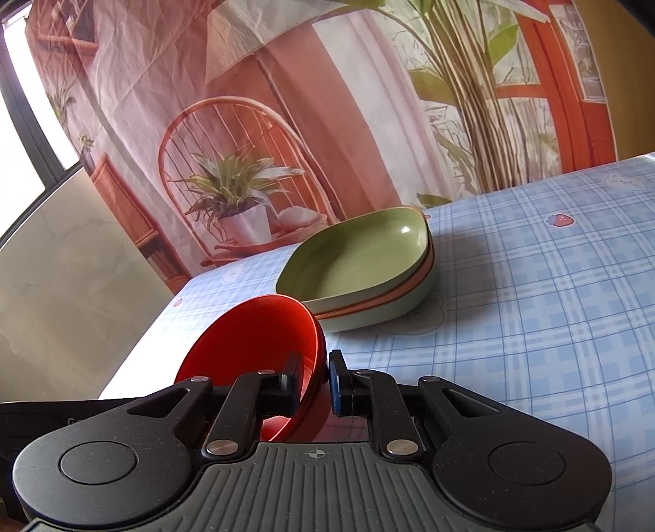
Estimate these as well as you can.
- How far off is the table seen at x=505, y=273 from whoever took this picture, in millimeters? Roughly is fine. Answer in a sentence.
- The estimated depth of the table seen at x=505, y=273 from the camera is 226 mm.
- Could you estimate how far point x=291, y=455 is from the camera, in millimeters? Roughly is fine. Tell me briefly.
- Judging by eye, point x=291, y=455 is 55 mm from the camera.
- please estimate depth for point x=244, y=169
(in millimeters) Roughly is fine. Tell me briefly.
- The camera sees point x=244, y=169 at a depth of 557 mm.
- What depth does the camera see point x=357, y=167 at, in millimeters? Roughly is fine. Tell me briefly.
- Measured from the camera, point x=357, y=167 is 487 mm away.
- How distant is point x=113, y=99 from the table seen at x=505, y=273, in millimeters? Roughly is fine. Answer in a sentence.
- Going straight from the table seen at x=505, y=273 to point x=113, y=99 covers 852 mm.
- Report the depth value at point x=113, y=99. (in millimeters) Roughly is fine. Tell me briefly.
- Point x=113, y=99 sits 528 mm from the camera.
